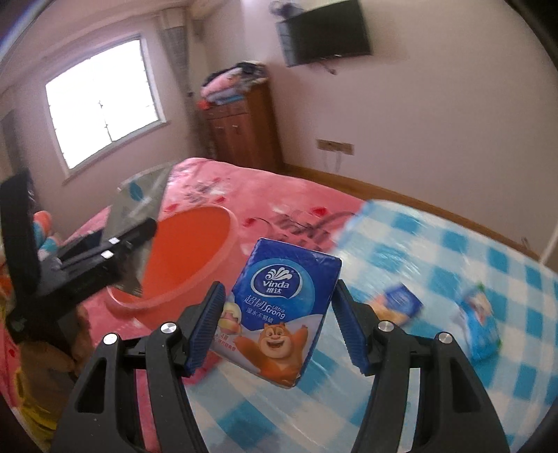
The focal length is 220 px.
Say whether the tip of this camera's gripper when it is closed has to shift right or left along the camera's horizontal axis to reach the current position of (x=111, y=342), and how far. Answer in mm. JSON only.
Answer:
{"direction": "left", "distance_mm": 67}

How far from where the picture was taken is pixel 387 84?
979 mm

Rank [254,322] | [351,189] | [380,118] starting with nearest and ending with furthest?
[254,322] → [380,118] → [351,189]

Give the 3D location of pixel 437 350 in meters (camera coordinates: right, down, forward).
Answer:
(0.057, 0.043, 0.053)

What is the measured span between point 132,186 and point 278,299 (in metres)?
0.20

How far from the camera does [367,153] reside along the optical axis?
1423 mm

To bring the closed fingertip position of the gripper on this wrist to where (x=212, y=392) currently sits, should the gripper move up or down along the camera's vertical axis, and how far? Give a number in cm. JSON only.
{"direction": "down", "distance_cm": 17.5}

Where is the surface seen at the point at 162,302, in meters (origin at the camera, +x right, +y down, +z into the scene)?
(-0.113, 0.068, 0.175)

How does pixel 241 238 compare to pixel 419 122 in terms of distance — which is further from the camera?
pixel 419 122

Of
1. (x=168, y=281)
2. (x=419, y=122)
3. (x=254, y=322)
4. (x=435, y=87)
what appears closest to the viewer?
(x=254, y=322)

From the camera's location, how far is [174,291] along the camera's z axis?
0.18 m

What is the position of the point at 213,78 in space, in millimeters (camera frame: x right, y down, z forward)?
(-639, -1446, 1582)

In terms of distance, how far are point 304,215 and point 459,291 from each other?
19.00 inches

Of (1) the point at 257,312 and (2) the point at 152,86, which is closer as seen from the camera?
(1) the point at 257,312

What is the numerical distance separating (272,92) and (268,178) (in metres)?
1.33

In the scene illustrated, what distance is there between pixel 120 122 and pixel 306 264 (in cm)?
285.8

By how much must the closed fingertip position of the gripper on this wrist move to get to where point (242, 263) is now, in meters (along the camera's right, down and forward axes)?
(-0.051, 0.006, 0.144)

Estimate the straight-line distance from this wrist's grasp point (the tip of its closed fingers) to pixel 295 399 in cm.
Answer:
17.7

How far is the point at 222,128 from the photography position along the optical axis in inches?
82.00

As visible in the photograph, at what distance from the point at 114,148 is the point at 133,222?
2576 mm

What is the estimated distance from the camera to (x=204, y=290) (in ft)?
0.67

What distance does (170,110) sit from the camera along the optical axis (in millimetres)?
2066

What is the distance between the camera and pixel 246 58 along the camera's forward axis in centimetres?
161.3

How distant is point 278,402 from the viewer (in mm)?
195

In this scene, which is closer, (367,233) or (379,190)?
(367,233)

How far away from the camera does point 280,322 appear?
9.3cm

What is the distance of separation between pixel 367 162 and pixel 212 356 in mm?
1578
